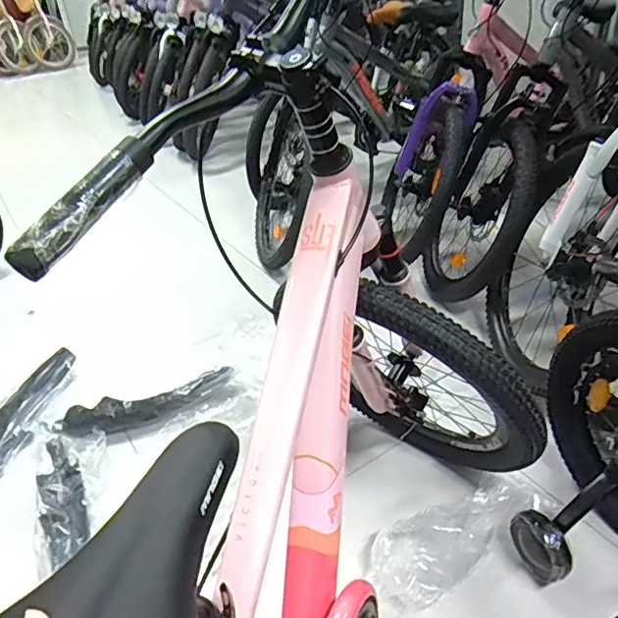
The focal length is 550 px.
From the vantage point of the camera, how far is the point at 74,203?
411 mm

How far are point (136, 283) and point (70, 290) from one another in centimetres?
21.6

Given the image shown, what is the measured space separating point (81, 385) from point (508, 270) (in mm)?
1067

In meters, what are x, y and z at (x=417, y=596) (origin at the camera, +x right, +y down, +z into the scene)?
(0.164, 0.435, 0.836)

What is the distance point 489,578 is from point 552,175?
33.15 inches

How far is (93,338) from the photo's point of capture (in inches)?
58.32

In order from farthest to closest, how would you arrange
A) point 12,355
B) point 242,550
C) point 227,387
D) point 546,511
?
point 12,355, point 227,387, point 546,511, point 242,550

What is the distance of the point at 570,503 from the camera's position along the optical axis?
92.2 cm

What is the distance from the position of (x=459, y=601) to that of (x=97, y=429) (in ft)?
2.523

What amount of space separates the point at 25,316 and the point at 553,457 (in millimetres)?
1393

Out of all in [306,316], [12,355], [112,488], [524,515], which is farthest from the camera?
[12,355]

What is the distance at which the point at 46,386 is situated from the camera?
128.9cm

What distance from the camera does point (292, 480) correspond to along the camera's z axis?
1.874 ft

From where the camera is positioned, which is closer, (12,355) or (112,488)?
(112,488)

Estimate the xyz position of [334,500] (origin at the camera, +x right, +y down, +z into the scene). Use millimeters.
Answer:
(27, 200, 578)

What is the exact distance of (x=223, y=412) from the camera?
47.43 inches

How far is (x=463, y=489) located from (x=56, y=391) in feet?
3.063

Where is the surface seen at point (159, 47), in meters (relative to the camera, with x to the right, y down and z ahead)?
(-0.648, -1.133, 2.399)

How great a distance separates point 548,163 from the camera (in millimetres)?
1279

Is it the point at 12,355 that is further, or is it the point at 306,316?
the point at 12,355

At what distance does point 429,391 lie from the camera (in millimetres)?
929

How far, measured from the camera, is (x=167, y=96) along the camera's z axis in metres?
2.517

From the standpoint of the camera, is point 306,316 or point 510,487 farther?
point 510,487
